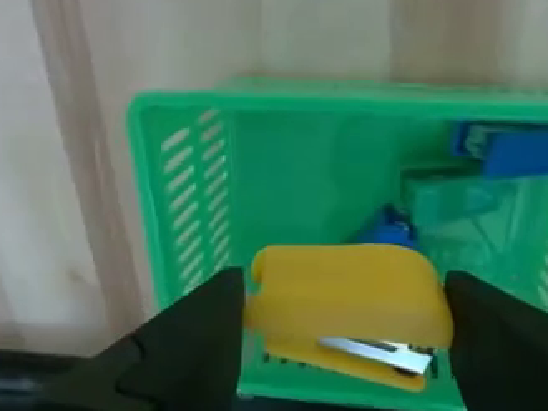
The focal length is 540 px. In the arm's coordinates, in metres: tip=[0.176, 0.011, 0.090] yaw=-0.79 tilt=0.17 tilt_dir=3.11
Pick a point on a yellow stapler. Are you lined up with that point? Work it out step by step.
Yellow stapler: pixel (347, 290)
Going straight down, the gripper lands at: (346, 291)
Error right in the picture ≈ 0.001 m
Error up in the picture ≈ 0.011 m
Picture right, in the arm's axes = (cos(yaw), sin(yaw)) = (cos(-0.79), sin(-0.79)) = (0.704, -0.710)
Picture up, in the arm's axes = (-sin(yaw), cos(yaw)) = (0.710, 0.704)
Move = error right × picture right + error up × picture up = 0.001 × (0.704, -0.710) + 0.011 × (0.710, 0.704) = (0.009, 0.007) m
New position = tip + move = (0.176, 0.011) + (0.009, 0.007) = (0.185, 0.018) m
Length of the move = √(0.009² + 0.007²) = 0.011 m
Lined up (within 0.02 m)? 0.011 < 0.02, so yes
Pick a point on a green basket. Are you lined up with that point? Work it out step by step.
Green basket: pixel (269, 155)
Going straight down, the gripper lands at: (346, 291)
Error right in the picture ≈ -0.033 m
Error up in the picture ≈ -0.014 m (as if seen from straight overhead; perspective puts the point's pixel above the landing spot)
Picture right, in the arm's axes = (cos(yaw), sin(yaw)) = (cos(-0.79), sin(-0.79)) = (0.704, -0.710)
Picture up, in the arm's axes = (-sin(yaw), cos(yaw)) = (0.710, 0.704)
Move = error right × picture right + error up × picture up = -0.033 × (0.704, -0.710) + (-0.014) × (0.710, 0.704) = (-0.033, 0.014) m
New position = tip + move = (0.176, 0.011) + (-0.033, 0.014) = (0.143, 0.025) m
Length of the move = √((-0.033)² + 0.014²) = 0.036 m
Lined up (within 0.02 m)? 0.036 ≥ 0.02, so no
